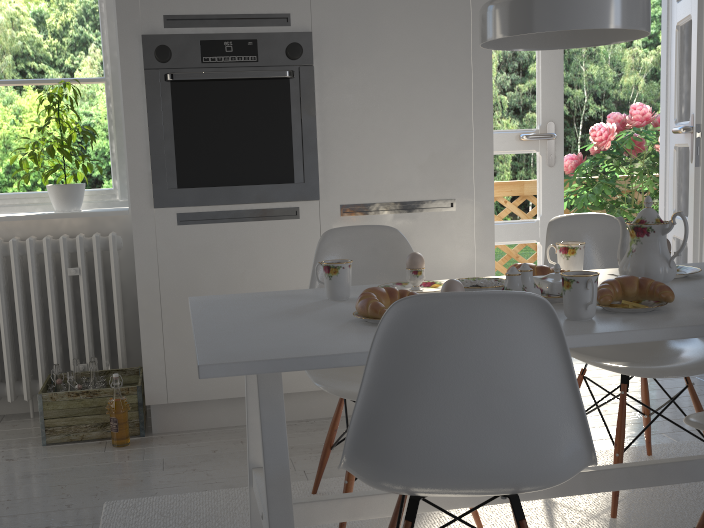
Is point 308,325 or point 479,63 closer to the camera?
point 308,325

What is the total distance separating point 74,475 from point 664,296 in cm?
199

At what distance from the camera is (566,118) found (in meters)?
13.2

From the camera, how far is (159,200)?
319 cm

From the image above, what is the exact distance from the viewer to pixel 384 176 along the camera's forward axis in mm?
3363

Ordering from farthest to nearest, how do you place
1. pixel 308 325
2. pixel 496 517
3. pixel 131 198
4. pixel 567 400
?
pixel 131 198, pixel 496 517, pixel 308 325, pixel 567 400

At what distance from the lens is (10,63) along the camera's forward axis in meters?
11.2

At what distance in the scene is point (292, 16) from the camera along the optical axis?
323 cm

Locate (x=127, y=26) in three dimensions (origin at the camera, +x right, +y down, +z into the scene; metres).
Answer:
(-0.79, -0.83, 3.12)

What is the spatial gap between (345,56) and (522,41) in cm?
119

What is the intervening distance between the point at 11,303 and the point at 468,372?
2.73 meters

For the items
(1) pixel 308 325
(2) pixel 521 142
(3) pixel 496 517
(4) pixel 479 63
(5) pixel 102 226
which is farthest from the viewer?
(2) pixel 521 142

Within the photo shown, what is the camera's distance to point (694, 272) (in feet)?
7.68

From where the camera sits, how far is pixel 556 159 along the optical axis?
172 inches

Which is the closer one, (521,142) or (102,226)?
(102,226)

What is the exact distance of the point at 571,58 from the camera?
13.1 m

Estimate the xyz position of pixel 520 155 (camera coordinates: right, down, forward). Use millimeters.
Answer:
(2520, -1621, 13380)

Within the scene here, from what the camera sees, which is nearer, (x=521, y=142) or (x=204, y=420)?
(x=204, y=420)

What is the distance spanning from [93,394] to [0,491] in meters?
0.55

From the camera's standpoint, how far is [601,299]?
6.20ft

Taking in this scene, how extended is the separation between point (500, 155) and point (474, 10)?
33.4 feet

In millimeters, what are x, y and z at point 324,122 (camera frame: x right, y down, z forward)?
(-102, -523, 3295)

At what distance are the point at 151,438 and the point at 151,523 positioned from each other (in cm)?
83
